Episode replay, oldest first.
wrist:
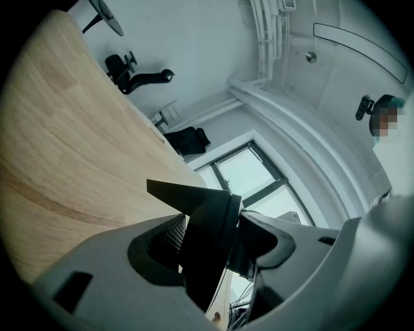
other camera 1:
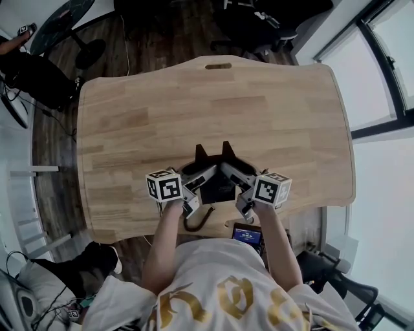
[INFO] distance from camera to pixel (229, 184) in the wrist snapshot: 1.64 meters
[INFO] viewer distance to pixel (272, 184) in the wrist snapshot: 1.34 meters
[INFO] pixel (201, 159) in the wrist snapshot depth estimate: 1.68 meters
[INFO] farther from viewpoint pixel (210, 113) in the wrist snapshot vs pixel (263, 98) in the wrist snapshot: pixel (210, 113) in the wrist snapshot
